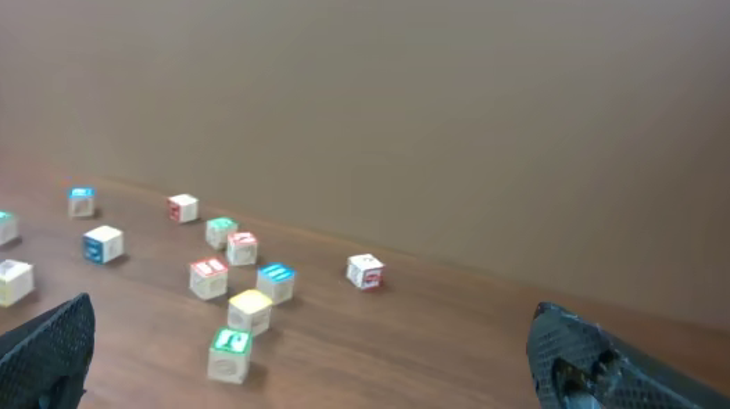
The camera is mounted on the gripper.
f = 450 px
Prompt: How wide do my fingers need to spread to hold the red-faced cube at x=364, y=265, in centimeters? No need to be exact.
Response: Roughly 4 centimeters

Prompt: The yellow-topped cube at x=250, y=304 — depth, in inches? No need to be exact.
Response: Roughly 17 inches

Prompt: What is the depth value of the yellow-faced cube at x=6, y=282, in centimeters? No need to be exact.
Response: Roughly 41 centimeters

